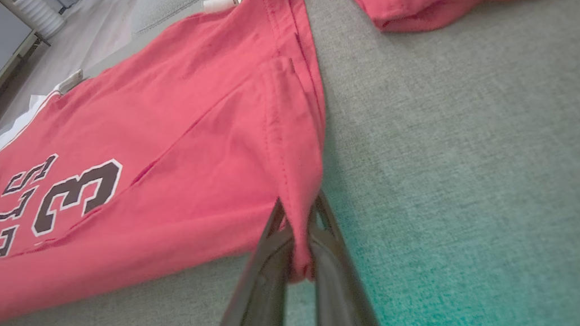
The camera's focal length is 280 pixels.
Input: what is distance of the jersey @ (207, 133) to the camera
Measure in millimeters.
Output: ~144 millimeters
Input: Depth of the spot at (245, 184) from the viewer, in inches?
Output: ~4.9 inches
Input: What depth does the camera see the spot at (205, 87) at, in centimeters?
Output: ~19.5 centimeters
